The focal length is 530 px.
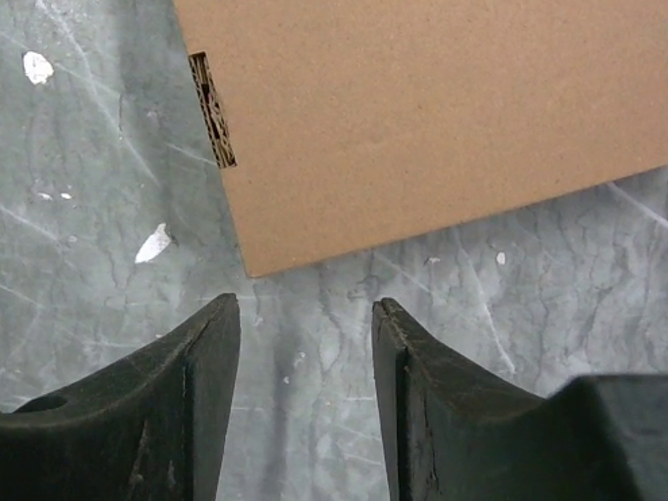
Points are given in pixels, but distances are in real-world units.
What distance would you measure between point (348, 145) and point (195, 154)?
0.230 ft

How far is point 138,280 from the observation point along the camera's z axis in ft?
0.62

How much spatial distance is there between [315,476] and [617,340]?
0.14m

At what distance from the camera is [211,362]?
0.377 feet

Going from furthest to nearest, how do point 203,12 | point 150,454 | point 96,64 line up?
point 96,64 → point 203,12 → point 150,454

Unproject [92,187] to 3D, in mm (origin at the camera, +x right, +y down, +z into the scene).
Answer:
(-85, -22, 183)

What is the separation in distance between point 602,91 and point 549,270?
3.24 inches

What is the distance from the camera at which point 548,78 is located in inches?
5.81

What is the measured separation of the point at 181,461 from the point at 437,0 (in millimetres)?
127

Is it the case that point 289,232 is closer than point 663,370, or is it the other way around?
point 289,232

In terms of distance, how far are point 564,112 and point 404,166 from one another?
4.9cm

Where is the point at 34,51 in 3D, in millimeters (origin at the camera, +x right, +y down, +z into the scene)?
(-101, -67, 175)

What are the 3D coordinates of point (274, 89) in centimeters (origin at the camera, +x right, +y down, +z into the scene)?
(-1.6, -4.2, 13.7)

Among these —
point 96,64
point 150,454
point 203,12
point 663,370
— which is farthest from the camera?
point 663,370

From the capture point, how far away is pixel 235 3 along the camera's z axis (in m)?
0.13

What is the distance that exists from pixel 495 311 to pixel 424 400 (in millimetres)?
139

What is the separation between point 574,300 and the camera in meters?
0.21

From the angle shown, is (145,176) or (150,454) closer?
(150,454)

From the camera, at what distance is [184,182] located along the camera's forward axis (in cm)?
18.8

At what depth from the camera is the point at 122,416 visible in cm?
6.7

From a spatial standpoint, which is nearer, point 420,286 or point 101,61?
point 101,61

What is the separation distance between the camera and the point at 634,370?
0.22 metres

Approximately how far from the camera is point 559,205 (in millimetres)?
209
